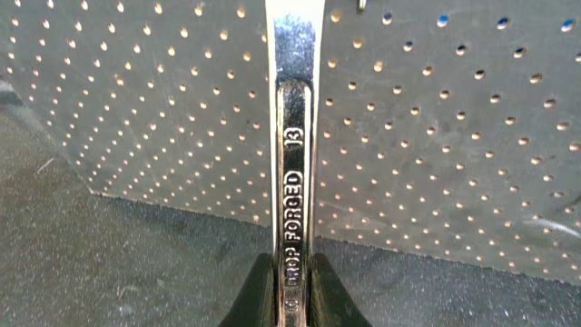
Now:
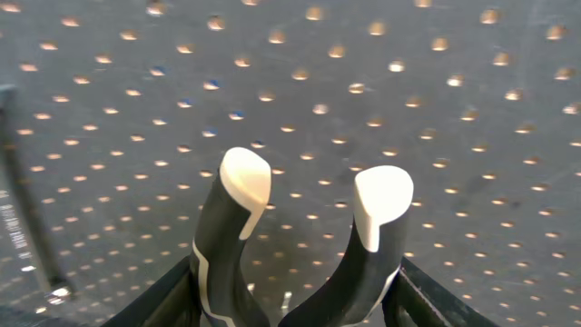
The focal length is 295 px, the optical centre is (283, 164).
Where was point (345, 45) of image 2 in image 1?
out of view
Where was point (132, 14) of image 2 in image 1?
out of view
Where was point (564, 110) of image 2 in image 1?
out of view
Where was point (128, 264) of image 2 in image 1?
[430, 174]
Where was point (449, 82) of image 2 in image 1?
out of view
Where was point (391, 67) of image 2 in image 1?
out of view
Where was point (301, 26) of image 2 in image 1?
out of view
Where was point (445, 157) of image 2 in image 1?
out of view
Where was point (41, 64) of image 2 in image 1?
out of view
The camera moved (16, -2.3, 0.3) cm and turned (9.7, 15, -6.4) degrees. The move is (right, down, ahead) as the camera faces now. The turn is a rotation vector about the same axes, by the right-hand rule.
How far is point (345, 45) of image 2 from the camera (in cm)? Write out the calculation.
In image 1: out of view, so can't triangulate
Depth by eye: about 12.1 cm
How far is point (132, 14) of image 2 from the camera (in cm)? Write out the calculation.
In image 1: out of view, so can't triangulate
Depth by eye: about 12.6 cm
